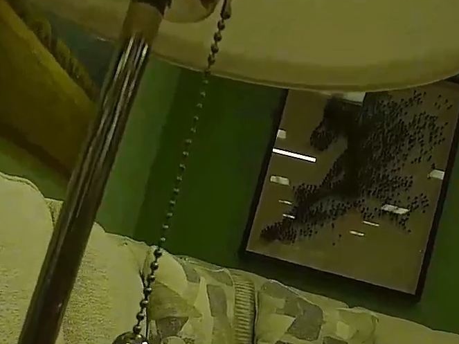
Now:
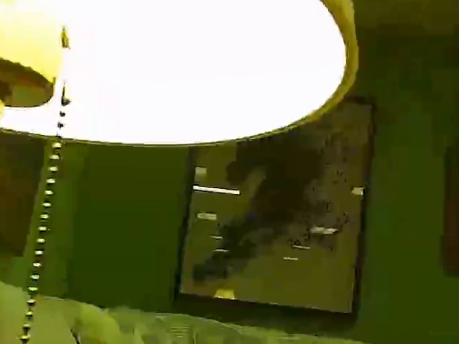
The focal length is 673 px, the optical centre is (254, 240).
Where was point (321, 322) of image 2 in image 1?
[383, 299]
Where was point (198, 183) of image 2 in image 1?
[277, 146]
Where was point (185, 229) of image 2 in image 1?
[260, 188]
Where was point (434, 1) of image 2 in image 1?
out of view
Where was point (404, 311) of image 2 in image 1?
out of view
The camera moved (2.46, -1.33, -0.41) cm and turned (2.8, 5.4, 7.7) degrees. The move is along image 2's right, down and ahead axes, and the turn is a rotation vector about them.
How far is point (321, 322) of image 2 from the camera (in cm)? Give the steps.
In image 1: (383, 299)
Lens distortion: small
With the camera's turn undone = (383, 299) rotated by (-2.8, -5.4, -7.7) degrees = (328, 318)
Parallax in x = 328 - 321 = 7 px, too small to triangulate
Depth by eye: about 283.8 cm
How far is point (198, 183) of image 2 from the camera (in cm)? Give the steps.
In image 1: (277, 146)
Lens distortion: small
With the camera's turn undone = (277, 146) rotated by (-2.8, -5.4, -7.7) degrees = (203, 181)
Parallax in x = 203 - 198 = 5 px, too small to triangulate
Depth by eye: about 291.0 cm
